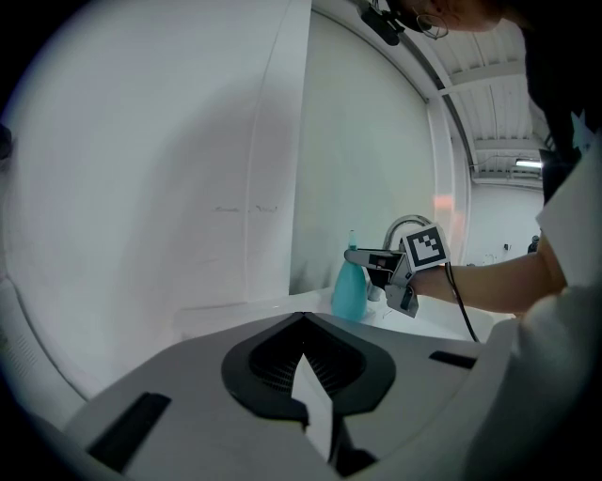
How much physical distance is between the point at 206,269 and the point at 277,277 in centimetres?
14.6

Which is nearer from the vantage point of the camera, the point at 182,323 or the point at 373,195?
the point at 182,323

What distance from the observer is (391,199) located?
0.692 m

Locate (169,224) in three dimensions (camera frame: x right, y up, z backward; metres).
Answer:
(-0.232, 0.026, -0.197)

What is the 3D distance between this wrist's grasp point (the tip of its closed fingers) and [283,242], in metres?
0.195

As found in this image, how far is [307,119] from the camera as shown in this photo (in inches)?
16.30

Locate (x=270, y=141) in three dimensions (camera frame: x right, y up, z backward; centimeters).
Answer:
(-6.2, 19.7, -24.7)

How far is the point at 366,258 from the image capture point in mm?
254

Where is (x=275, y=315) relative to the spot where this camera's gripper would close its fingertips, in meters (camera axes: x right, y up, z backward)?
(-0.064, -0.109, -0.170)

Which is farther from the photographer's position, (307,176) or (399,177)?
(399,177)

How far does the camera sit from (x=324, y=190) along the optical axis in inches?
19.12

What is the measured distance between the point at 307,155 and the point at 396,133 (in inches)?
28.70

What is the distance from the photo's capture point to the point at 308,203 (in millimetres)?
467

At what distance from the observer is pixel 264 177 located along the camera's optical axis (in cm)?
25.6

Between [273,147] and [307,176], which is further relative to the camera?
[307,176]

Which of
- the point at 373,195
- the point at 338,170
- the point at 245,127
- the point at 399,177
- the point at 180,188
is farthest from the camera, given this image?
the point at 399,177

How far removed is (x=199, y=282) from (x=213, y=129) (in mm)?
291

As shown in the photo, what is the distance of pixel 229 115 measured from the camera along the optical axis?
0.204 meters

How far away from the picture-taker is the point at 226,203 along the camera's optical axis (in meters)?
0.235

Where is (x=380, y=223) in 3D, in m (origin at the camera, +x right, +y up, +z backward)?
(0.401, 0.085, -0.664)

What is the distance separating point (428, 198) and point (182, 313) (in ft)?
5.408

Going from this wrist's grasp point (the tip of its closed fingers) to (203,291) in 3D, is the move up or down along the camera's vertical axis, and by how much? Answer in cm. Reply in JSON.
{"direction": "down", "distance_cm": 4.9}

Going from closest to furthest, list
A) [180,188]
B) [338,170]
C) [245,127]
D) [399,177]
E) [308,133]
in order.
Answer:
[180,188], [245,127], [308,133], [338,170], [399,177]

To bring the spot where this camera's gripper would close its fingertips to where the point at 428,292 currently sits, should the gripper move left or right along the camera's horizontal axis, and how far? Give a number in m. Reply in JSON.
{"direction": "right", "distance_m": 0.216}

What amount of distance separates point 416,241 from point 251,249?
28.9cm

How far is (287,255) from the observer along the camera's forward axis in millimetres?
301

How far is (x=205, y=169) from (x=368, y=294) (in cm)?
50.8
